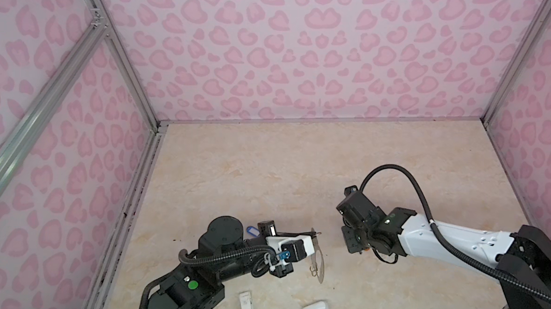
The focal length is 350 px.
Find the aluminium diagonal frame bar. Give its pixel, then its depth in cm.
(3, 152), 63.7 cm
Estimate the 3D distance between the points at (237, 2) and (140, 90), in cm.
45.0
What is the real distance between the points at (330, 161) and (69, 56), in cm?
75.0
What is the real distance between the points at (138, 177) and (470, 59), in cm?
111.6
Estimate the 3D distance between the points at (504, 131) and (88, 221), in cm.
130.3
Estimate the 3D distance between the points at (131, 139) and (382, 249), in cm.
88.7
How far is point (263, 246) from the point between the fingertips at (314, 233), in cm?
11.7
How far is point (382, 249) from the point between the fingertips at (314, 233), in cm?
13.6
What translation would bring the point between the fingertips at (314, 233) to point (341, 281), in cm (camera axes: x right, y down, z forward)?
7.5, 16.5, 18.2
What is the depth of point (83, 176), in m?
0.901
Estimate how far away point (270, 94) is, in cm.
117.1
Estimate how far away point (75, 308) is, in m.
0.874
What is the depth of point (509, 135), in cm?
115.1
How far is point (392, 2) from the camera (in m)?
0.941
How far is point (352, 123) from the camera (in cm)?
122.3
